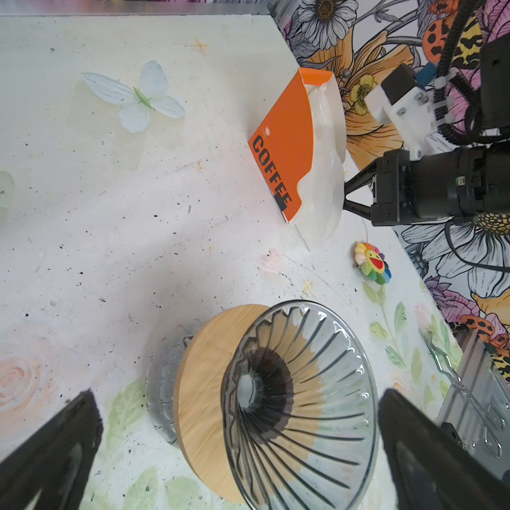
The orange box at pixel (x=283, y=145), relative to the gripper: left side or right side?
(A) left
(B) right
B
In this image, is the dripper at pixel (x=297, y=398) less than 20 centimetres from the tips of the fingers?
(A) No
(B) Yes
B
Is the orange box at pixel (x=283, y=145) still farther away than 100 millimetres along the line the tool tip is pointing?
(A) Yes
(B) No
A
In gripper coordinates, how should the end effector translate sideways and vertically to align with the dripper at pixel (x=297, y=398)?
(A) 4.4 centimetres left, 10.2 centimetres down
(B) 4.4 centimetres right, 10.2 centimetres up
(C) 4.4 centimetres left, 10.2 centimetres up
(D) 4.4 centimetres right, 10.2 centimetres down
D
